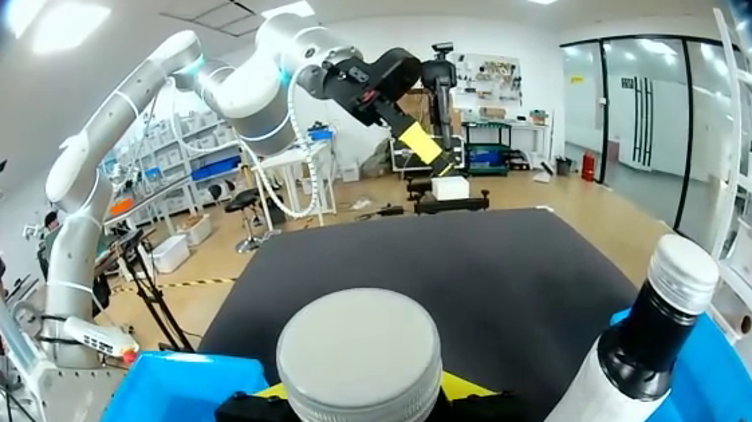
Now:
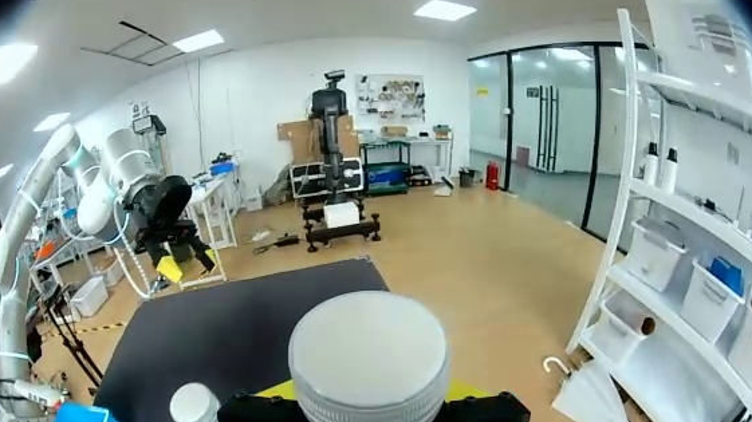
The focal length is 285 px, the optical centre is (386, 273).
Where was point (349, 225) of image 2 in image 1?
[459, 199]
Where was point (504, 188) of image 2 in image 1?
[600, 180]
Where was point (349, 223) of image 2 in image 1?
[459, 197]
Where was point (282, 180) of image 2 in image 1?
[379, 153]
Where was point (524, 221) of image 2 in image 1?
[622, 214]
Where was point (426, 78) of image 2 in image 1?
[522, 61]
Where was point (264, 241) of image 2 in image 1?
[366, 210]
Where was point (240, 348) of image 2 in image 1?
[449, 282]
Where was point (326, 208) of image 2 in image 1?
[435, 181]
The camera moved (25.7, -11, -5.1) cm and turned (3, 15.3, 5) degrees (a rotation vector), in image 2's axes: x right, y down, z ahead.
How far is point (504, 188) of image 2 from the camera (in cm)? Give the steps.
Match in image 1: (600, 180)
Lens distortion: too large to triangulate
Estimated depth ≈ 395.8 cm
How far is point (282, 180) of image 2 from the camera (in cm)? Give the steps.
Match in image 1: (379, 153)
Lens distortion: too large to triangulate
Estimated depth ≈ 368.2 cm
